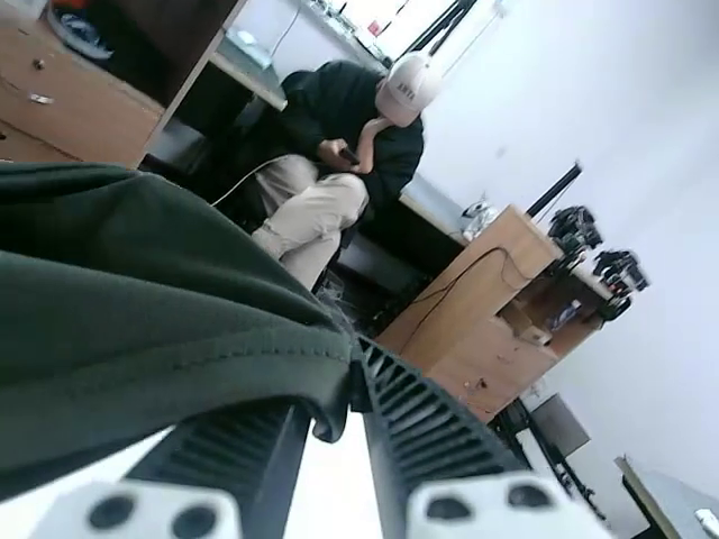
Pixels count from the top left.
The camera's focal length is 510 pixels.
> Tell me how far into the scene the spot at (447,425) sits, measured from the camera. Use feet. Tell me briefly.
The depth is 0.3 feet.
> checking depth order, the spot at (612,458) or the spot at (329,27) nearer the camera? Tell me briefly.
Should be the spot at (329,27).
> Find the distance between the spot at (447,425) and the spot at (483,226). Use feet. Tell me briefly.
Roughly 7.5 feet.
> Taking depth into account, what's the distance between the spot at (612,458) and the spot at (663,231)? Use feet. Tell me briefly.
About 3.9 feet, straight-line.
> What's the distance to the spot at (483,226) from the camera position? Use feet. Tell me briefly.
Roughly 7.6 feet.
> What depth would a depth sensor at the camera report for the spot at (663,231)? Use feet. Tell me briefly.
8.8 feet from the camera.
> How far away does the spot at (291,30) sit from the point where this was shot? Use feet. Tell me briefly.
6.8 feet from the camera.
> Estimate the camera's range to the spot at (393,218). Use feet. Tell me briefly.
The spot at (393,218) sits about 7.6 feet away.
